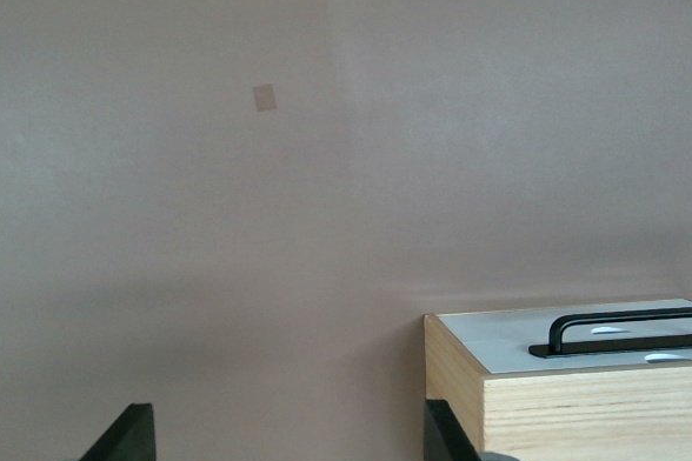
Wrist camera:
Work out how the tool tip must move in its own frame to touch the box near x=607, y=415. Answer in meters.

Shift 0.251 meters to the right, 0.105 meters down and 0.207 meters forward.

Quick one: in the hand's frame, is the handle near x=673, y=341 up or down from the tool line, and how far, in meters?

Shift 0.059 meters down.

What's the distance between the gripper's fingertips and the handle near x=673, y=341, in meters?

Around 0.434 meters, I'd say.

